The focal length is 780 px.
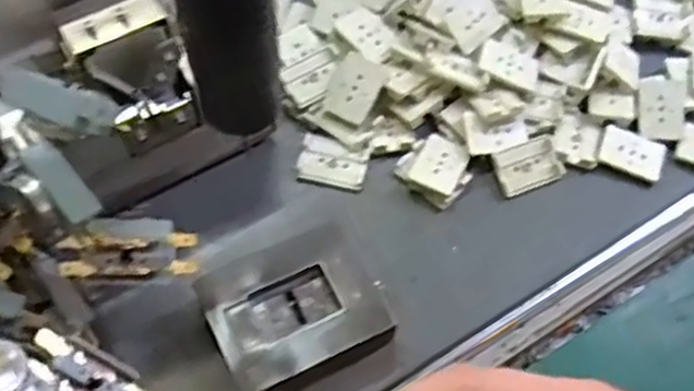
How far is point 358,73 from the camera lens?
450mm

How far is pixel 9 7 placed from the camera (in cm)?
36.1

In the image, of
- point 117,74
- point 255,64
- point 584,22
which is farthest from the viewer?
point 584,22

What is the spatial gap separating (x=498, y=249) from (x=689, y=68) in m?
0.167

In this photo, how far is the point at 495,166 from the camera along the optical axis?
438 millimetres

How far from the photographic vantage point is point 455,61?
0.455 metres

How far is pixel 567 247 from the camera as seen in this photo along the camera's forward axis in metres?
0.437

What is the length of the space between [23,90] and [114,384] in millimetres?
133

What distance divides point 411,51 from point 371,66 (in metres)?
0.025

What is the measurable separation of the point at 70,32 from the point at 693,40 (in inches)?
14.43

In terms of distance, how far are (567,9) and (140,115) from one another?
0.864 feet

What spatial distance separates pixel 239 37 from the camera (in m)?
0.278

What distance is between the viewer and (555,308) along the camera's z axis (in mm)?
443

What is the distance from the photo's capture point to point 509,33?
469mm

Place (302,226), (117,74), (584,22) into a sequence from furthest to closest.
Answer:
(584,22)
(302,226)
(117,74)

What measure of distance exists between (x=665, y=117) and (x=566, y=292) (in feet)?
0.396

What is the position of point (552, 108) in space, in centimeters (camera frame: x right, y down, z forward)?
(12.3, -5.2, 45.5)

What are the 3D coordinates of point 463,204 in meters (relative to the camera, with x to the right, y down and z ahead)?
(0.066, 0.005, 0.440)

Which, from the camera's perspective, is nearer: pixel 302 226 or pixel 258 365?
pixel 258 365

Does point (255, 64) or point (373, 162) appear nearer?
point (255, 64)

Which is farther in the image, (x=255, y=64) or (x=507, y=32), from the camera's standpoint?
(x=507, y=32)

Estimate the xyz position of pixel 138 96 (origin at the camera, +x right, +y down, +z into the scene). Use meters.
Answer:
(-0.096, -0.046, 0.373)

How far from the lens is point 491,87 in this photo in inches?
17.79
